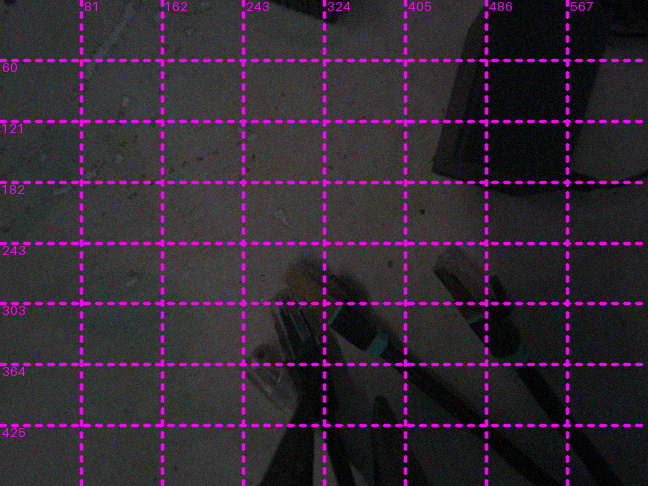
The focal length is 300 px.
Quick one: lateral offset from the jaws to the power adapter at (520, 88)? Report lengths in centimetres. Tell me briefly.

Just about 5.4 cm to the right.

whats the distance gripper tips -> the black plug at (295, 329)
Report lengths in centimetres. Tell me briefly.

My estimate: 2.8 cm.

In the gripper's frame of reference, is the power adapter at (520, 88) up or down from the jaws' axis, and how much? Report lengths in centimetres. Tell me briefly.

You need 8.7 cm up.

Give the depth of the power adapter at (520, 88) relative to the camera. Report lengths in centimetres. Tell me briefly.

That's 8.5 cm.

